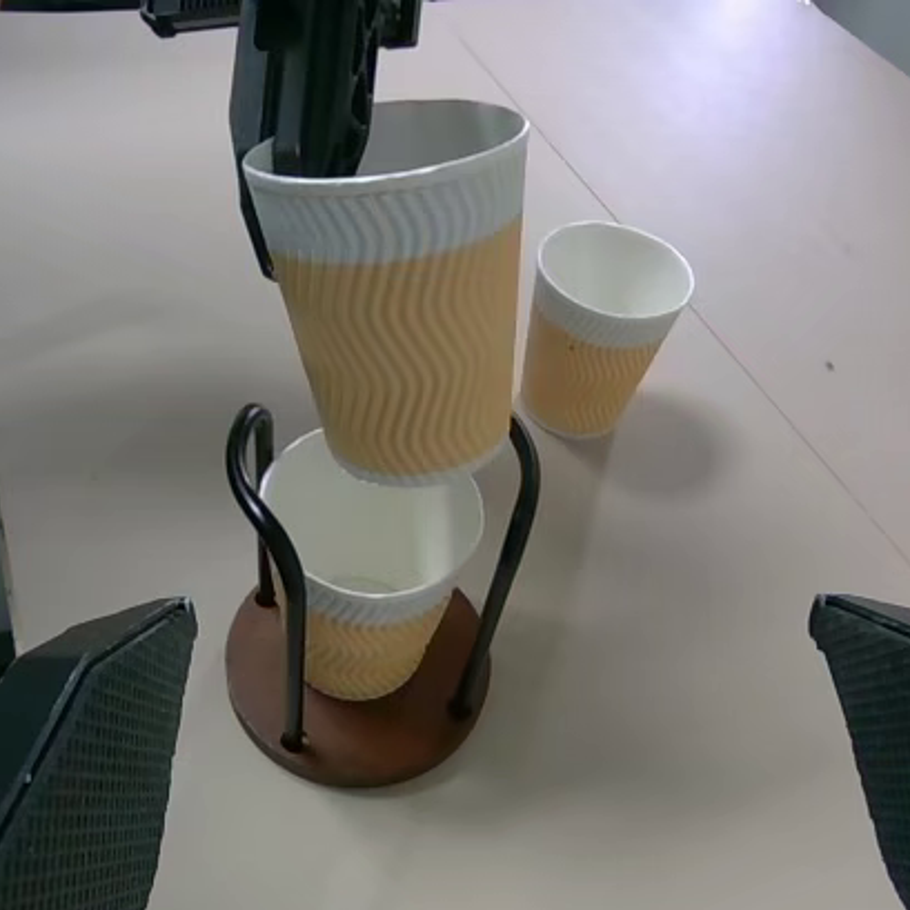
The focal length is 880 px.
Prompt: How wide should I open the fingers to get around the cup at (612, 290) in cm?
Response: 5.9 cm

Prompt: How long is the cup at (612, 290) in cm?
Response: 9.8 cm

